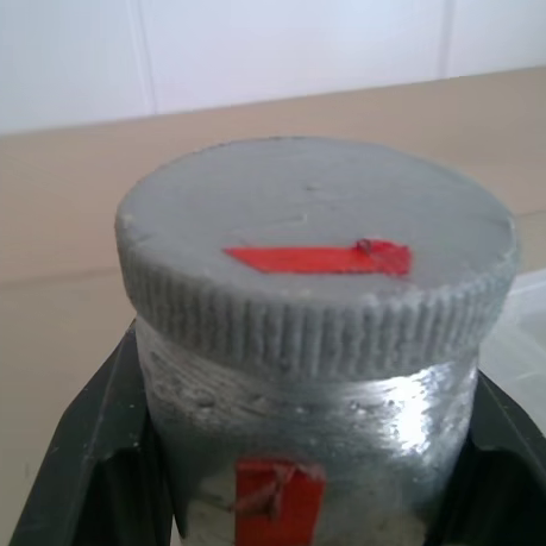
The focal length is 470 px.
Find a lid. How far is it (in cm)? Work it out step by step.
Position in the image: (314, 255)
Edge pixels: (119, 258), (516, 258)
Span in pixels = 516 - 119 = 397 px
Actual span ≈ 4.7 cm
Depth = focal length * actual span / span in pixels = 470 * 4.7 / 397 = 5.6 cm
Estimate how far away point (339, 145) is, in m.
0.074
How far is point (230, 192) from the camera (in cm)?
6.3
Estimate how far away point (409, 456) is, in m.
0.057
